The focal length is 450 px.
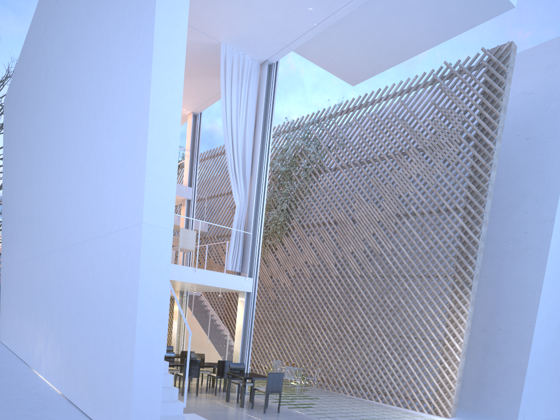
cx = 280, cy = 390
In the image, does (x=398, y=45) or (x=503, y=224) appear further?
(x=503, y=224)

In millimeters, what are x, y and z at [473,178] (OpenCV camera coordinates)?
(2225, -2450, 5178)

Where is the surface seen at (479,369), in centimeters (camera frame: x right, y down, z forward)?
(272, -29, 614)

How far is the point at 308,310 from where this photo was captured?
7.09m

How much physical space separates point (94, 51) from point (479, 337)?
5.28 metres

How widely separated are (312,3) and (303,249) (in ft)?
10.8

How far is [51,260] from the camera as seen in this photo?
187 inches

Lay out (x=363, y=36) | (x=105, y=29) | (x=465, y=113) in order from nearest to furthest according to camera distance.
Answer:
1. (x=105, y=29)
2. (x=363, y=36)
3. (x=465, y=113)

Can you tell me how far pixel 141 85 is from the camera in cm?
264

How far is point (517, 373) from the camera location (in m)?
5.74

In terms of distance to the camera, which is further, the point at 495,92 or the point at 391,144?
the point at 391,144

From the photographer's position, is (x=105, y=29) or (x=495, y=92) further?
(x=495, y=92)

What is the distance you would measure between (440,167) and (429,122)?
614 mm

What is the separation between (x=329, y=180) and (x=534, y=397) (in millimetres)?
4192

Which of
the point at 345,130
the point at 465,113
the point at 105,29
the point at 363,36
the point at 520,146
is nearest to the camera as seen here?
the point at 105,29

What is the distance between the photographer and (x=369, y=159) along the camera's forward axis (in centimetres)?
612

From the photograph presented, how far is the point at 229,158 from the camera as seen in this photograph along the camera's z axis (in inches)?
196

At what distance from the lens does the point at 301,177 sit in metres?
7.05

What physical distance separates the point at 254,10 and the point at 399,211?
107 inches

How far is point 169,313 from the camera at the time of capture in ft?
33.0

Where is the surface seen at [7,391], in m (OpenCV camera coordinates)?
(-2.56, 0.01, 4.23)

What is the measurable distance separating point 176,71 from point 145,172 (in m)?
0.61

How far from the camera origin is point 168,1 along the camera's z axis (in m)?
2.50
